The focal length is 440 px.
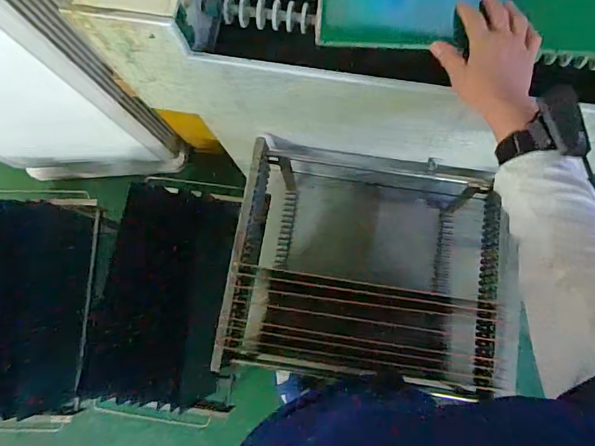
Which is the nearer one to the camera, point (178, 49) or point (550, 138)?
point (550, 138)

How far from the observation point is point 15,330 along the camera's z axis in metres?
1.305

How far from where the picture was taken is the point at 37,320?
1.319 metres

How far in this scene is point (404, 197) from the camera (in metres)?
1.029

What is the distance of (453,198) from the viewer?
97.5cm

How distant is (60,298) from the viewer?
1340mm

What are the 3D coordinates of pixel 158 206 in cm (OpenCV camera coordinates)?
(-40.4, -5.1, 131.6)

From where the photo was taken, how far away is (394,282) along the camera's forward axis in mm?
1047

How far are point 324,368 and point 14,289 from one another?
96.5cm

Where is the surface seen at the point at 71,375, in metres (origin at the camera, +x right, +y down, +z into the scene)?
(-0.629, 0.425, 1.292)

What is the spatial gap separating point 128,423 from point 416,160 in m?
1.215

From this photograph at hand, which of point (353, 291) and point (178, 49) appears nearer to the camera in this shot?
point (178, 49)

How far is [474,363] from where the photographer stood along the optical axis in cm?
72.3

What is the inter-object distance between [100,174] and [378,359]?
3.843ft

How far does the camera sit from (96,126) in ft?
4.658

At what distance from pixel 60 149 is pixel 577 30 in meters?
1.419

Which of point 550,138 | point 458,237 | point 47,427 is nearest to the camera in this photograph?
point 550,138

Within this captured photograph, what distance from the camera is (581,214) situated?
41.1cm

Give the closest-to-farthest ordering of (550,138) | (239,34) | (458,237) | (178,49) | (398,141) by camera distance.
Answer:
(550,138) < (178,49) < (239,34) < (398,141) < (458,237)

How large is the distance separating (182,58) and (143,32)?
0.183ft

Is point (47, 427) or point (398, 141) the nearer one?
point (398, 141)

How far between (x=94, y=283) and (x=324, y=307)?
83.6 centimetres

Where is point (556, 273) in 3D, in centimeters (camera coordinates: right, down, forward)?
(24.6, 4.8, 40.3)
